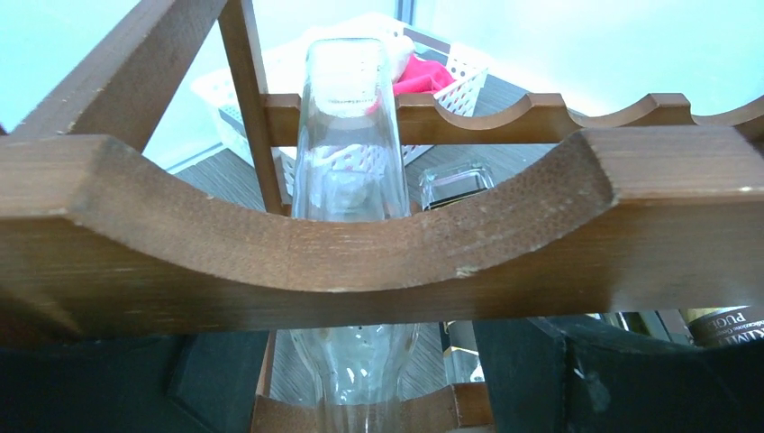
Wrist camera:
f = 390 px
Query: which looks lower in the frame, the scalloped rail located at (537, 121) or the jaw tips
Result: the jaw tips
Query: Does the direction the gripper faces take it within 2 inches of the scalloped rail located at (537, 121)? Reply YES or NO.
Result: NO
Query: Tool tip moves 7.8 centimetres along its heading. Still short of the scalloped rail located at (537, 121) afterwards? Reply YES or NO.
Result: YES
